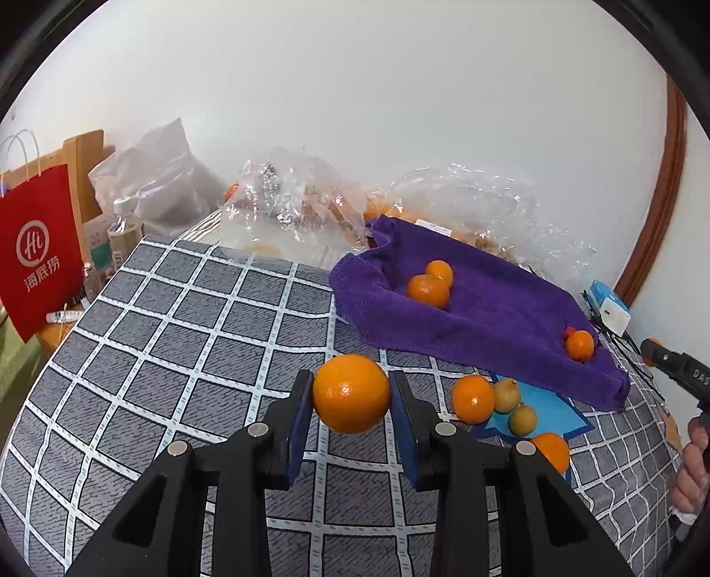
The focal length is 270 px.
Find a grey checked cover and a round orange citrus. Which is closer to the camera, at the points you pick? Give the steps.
Grey checked cover: at (178, 333), depth ≈ 16.7 cm
Round orange citrus: at (352, 393), depth ≈ 9.9 cm
Comparison: 9.9 < 16.7
Closer: round orange citrus
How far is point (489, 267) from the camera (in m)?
0.359
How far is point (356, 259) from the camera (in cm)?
20.6
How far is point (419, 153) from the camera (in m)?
0.420
